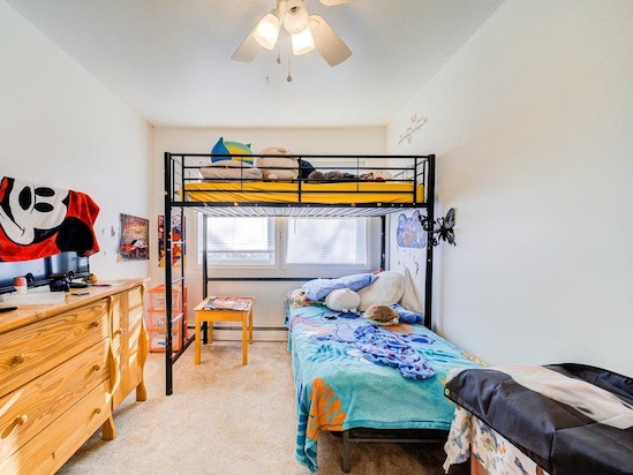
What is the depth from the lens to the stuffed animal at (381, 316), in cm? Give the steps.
Edge pixels: (363, 315), (398, 315)
Actual size parallel to the image plane ~ 32.9 cm
Size in pixels = 398 - 363 = 35 px
Focal length ~ 280 px
Distance from the camera = focal length * actual size / size in pixels = 280 * 32.9 / 35 = 263.2 cm
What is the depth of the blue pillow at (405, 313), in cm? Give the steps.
Edge pixels: (390, 306), (423, 319)
Actual size parallel to the image plane ~ 33.2 cm
Size in pixels = sqrt((423 - 390)**2 + (319 - 306)**2) = 35 px
Distance from the camera = focal length * actual size / size in pixels = 280 * 33.2 / 35 = 265.6 cm
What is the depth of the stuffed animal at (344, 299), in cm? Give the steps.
Edge pixels: (324, 301), (360, 301)
Actual size parallel to the image plane ~ 38.9 cm
Size in pixels = 360 - 324 = 36 px
Distance from the camera = focal length * actual size / size in pixels = 280 * 38.9 / 36 = 302.6 cm
